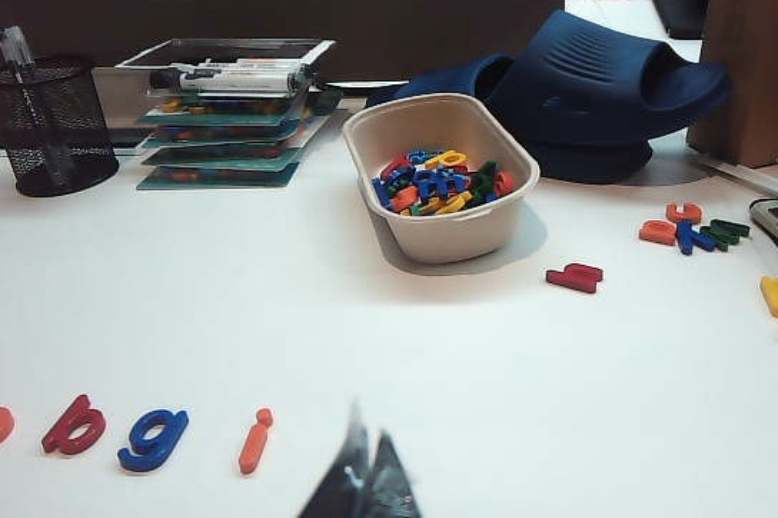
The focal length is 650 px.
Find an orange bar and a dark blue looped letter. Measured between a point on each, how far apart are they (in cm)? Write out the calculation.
Orange bar: pixel (253, 442), depth ≈ 29.9 cm
Dark blue looped letter: pixel (150, 440), depth ≈ 30.2 cm
Difference in the image plane ≈ 4.8 cm
Depth difference = 30.2 - 29.9 = 0.3 cm
Total distance = √(difference in the image plane² + depth difference²) = √(4.8² + 0.3²) = 4.8 cm
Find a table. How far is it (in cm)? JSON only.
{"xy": [568, 427], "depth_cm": 30.3}
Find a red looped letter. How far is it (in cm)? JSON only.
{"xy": [72, 424], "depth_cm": 31.5}
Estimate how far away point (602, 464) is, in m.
0.284
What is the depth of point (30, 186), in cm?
55.3
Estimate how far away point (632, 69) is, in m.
0.488
